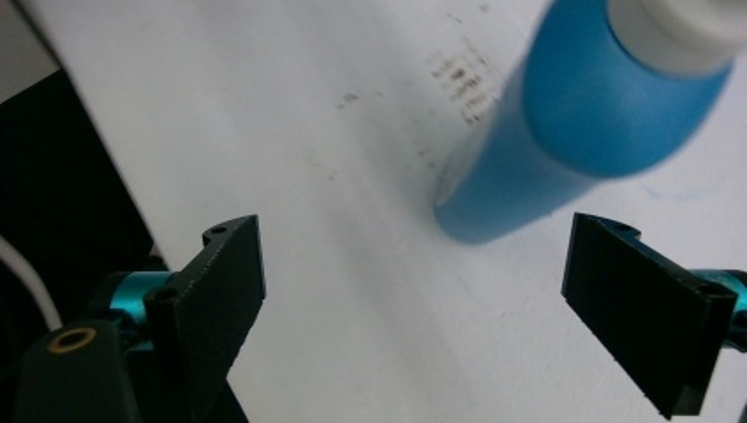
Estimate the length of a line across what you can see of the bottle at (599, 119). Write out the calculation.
Actual span ≈ 4.4 cm
Opposite edges: (519, 67), (662, 160)
Span in the image = √((662 − 519)² + (160 − 67)²) = 171 px
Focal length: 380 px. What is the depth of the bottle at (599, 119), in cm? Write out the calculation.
Depth = focal length × actual span / span in the image = 380 × 4.4 / 171 = 9.8 cm
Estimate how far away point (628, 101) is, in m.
0.091
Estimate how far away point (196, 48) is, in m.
0.279
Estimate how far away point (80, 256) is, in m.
0.378
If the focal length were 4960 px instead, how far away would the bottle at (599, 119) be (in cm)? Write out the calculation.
Depth = focal length × actual span / span in the image = 4960 × 4.4 / 171 = 127.6 cm
